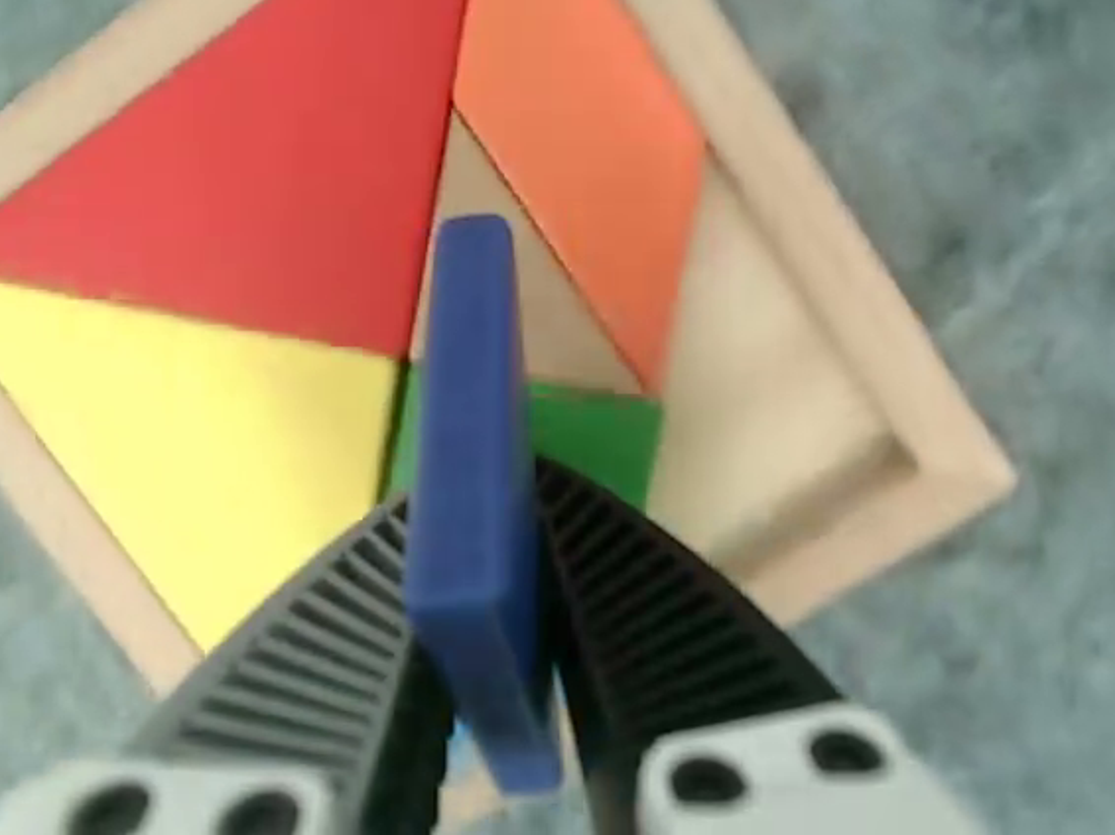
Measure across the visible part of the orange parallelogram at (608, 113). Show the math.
Physical span ≈ 2.3 cm
Endpoints: (507, 180), (667, 75)
Apparent span = √((667 - 507)² + (180 - 75)²) = 191 px
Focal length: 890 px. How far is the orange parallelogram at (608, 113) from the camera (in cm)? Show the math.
Distance from the camera = focal length · physical span / apparent span = 890 · 2.3 / 191 = 10.7 cm
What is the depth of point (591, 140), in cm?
11.1
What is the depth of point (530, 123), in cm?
11.1
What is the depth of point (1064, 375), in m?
0.124
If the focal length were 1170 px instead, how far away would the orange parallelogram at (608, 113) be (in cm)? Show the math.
Distance from the camera = focal length · physical span / apparent span = 1170 · 2.3 / 191 = 14.1 cm
